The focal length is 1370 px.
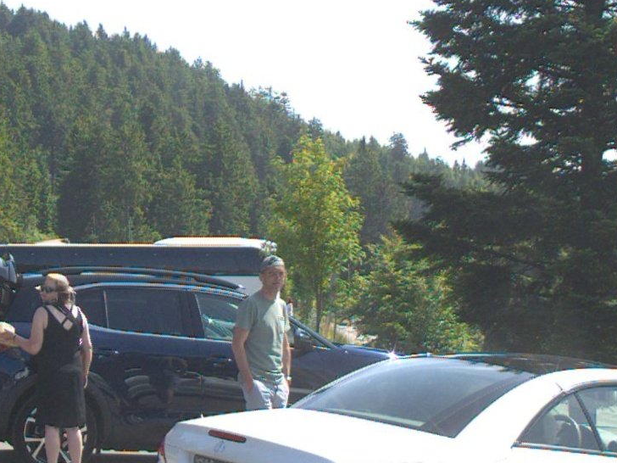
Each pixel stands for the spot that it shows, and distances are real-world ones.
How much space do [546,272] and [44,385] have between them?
12.1 meters

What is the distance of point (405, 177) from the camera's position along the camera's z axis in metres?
21.1

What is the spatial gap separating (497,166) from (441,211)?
1.66 m

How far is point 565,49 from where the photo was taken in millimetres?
19539

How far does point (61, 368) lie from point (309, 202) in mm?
16845

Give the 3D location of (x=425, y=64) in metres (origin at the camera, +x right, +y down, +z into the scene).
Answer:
(1.66, -2.31, 20.50)

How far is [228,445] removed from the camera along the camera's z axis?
5.92m

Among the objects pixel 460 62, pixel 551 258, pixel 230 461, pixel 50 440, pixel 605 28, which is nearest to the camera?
pixel 230 461

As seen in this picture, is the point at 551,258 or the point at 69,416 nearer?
the point at 69,416

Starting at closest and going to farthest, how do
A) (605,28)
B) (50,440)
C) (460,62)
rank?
(50,440)
(605,28)
(460,62)

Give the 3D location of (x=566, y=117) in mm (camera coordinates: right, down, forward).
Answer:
(3582, -1516, 19989)

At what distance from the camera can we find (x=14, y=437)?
11026mm

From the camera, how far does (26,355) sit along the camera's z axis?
435 inches

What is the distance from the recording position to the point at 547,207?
19.1 metres

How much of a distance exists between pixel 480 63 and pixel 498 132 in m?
1.31

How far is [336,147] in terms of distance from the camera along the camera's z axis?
27257mm

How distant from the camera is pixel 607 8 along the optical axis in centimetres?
2177

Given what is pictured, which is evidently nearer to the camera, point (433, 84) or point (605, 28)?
point (605, 28)

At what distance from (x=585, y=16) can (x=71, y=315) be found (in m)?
12.2

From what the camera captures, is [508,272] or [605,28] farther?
[508,272]

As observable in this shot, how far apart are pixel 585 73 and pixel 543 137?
107cm

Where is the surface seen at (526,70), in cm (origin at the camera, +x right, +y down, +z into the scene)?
(310, -219, 2047)

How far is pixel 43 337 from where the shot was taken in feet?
33.7
